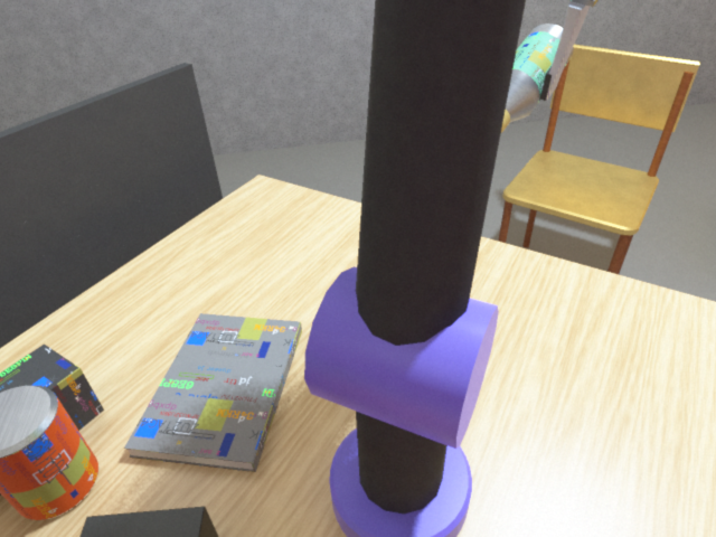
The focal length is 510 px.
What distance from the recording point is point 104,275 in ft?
2.980

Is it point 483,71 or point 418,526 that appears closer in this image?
point 483,71

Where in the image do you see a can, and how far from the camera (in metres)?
[30,451], 0.424 metres

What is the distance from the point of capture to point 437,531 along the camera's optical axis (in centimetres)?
42.0

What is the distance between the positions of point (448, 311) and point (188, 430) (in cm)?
34.8

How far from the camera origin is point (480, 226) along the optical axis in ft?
0.963

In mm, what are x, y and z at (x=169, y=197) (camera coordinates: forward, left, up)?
(983, 361, 136)

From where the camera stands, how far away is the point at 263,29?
2.676 meters

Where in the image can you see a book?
[218,394]

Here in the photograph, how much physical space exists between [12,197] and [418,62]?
2.355 ft

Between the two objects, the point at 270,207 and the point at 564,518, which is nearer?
the point at 564,518

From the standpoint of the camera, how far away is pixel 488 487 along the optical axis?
484 mm

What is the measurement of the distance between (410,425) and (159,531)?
22.7 centimetres

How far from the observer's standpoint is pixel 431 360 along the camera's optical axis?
12.02 inches

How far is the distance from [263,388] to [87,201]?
0.495 meters

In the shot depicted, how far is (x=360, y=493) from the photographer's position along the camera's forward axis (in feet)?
1.470

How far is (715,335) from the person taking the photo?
62.5 centimetres

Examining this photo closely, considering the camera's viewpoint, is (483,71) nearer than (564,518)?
Yes

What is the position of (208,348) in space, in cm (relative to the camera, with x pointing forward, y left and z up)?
(61.6, 18.0, -9.7)
